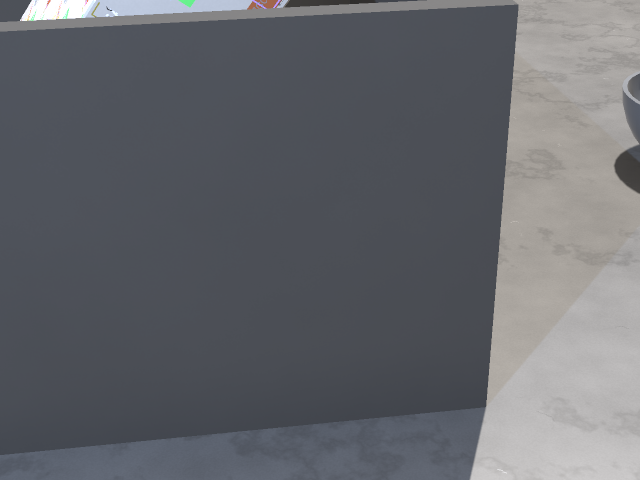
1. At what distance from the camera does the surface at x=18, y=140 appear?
~30.8 cm
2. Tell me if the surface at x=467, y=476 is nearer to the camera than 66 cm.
yes
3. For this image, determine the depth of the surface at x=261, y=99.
~31.3 cm
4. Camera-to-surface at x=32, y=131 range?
~30.8 cm
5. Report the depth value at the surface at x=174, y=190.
~32.4 cm
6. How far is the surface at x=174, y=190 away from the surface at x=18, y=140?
~5.5 cm
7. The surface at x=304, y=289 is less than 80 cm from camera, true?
yes
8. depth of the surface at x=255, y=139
~31.9 cm
